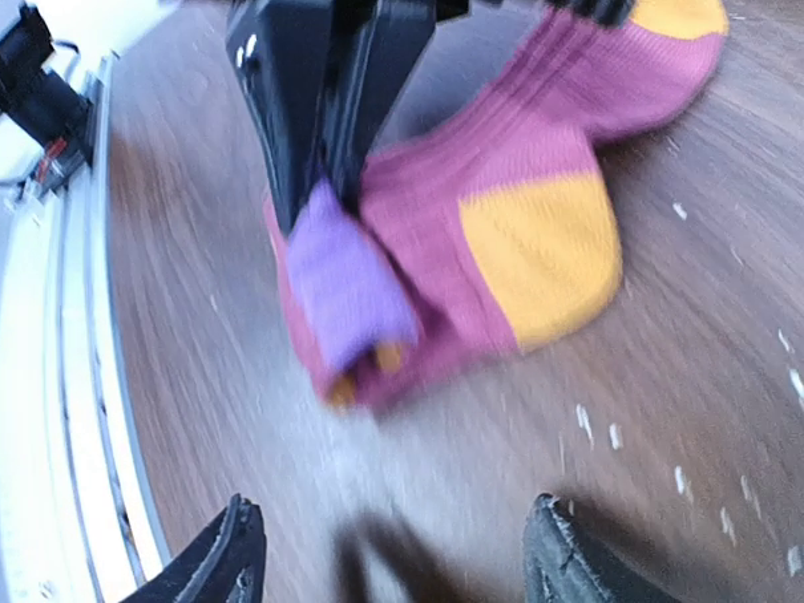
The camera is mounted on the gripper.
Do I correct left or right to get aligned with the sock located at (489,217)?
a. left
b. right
b. right
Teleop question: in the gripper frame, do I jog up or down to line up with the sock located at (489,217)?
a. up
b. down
a. up
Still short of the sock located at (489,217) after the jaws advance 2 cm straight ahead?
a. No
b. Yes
b. Yes
